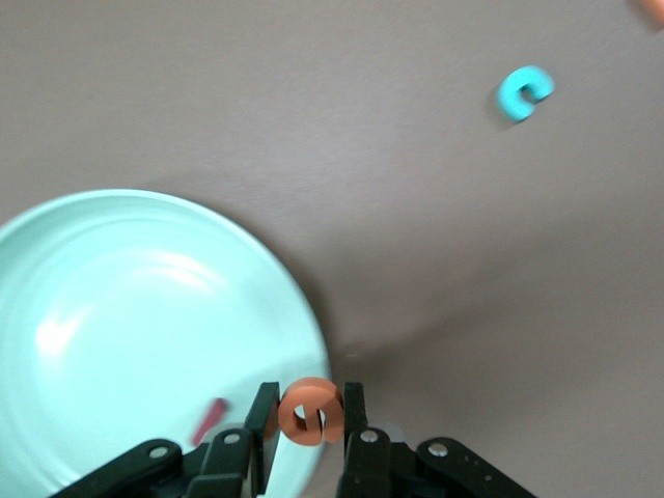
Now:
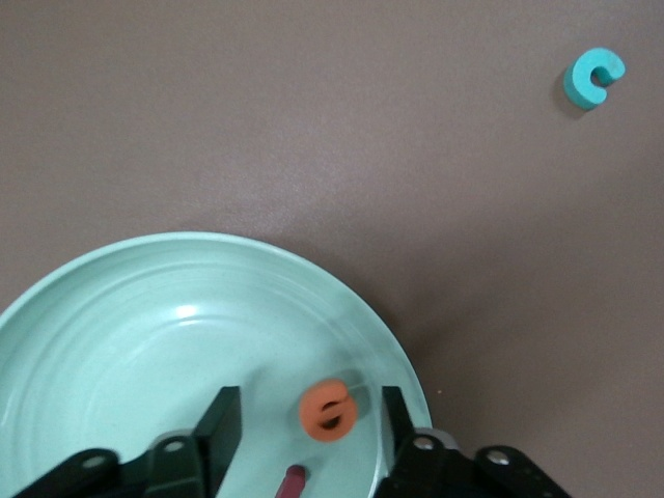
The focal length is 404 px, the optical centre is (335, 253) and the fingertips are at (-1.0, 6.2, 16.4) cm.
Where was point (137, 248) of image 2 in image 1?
[110, 198]
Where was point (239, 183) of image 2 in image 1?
[199, 153]
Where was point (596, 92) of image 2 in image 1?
[523, 107]
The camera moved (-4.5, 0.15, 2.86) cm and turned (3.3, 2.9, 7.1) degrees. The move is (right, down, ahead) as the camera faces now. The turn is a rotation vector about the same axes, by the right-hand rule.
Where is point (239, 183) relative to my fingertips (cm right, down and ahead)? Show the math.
In image 1: (199, 153)
Lens distortion: small
With the camera's turn undone = (199, 153) rotated by (-3.3, -2.9, -7.1) degrees = (167, 195)
Disparity in x = 167 - 239 = -72 px
Pixels from centre = 167 - 335 = -168 px
Depth = (focal length * move right - pixels from centre * move ahead) / disparity = (404 * (-4.5) - (-168) * 2.86) / (-72) = (-1818 - (-480.48)) / (-72) = -1337.52 / (-72) = 18.6 cm
Right of the camera = (x - centre x) * depth / focal length = (239 - 335) * 18.6 / 404 = -4.4 cm
Down from the camera = (y - centre y) * depth / focal length = (183 - 253) * 18.6 / 404 = -3.2 cm
From the fingertips = (right, down, depth) - fingertips = (-4.4, -3.2, 18.6) - (-1.0, 6.2, 16.4) = (-3.4, -9.4, 2.2) cm
Between the fingers? no
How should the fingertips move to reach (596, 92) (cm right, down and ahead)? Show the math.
In image 1: (523, 107)
Lens distortion: small
With the camera's turn undone = (523, 107) rotated by (-3.3, -2.9, -7.1) degrees = (478, 116)
Disparity in x = 478 - 596 = -118 px
Pixels from centre = 478 - 335 = 143 px
Depth = (focal length * move right - pixels from centre * move ahead) / disparity = (404 * (-4.5) - 143 * 2.86) / (-118) = (-1818 - 408.98) / (-118) = -2226.98 / (-118) = 18.9 cm
Right of the camera ~ 12.4 cm
Down from the camera ~ -7.7 cm
From the fingertips = (right, down, depth) - fingertips = (12.4, -7.7, 18.9) - (-1.0, 6.2, 16.4) = (13.4, -13.9, 2.5) cm
Between the fingers? no
